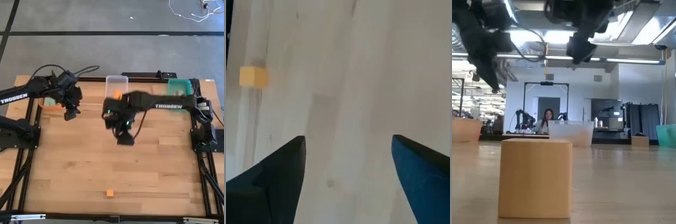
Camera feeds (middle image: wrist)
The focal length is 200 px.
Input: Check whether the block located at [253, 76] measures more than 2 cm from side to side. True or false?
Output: True
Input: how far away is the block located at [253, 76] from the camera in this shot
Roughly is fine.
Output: Depth: 31 cm.
